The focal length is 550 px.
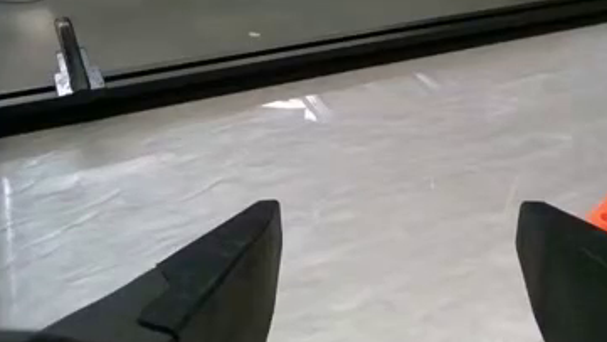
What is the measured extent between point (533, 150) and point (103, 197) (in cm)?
24.5

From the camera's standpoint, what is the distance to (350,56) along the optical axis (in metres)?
0.378

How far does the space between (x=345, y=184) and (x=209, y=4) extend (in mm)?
1861

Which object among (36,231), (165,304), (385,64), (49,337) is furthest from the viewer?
(385,64)

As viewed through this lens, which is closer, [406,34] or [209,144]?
[209,144]

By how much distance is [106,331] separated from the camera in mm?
63

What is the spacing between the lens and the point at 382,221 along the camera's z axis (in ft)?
0.910

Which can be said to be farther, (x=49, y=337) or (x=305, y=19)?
(x=305, y=19)

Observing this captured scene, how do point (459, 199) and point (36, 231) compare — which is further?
point (459, 199)

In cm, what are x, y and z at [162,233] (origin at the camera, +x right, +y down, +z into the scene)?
(-6.8, 2.9, 26.8)

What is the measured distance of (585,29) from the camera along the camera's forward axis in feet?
1.456

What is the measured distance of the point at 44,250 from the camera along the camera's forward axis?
261 mm

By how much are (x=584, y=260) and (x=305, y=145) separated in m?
0.245

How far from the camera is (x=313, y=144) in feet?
1.052

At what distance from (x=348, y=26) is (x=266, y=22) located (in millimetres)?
291

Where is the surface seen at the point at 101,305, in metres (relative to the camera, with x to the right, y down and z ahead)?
(-0.025, 0.016, 0.069)

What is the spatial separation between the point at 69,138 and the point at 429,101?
22.3 centimetres

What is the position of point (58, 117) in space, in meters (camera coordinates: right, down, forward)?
(-0.144, -0.032, 0.326)

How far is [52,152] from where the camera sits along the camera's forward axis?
311 millimetres

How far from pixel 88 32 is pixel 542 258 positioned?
1.950 meters

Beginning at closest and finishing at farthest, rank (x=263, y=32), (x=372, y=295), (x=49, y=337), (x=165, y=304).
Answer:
(x=49, y=337), (x=165, y=304), (x=372, y=295), (x=263, y=32)

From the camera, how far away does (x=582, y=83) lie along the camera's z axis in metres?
0.379

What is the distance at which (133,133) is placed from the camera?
0.324 m
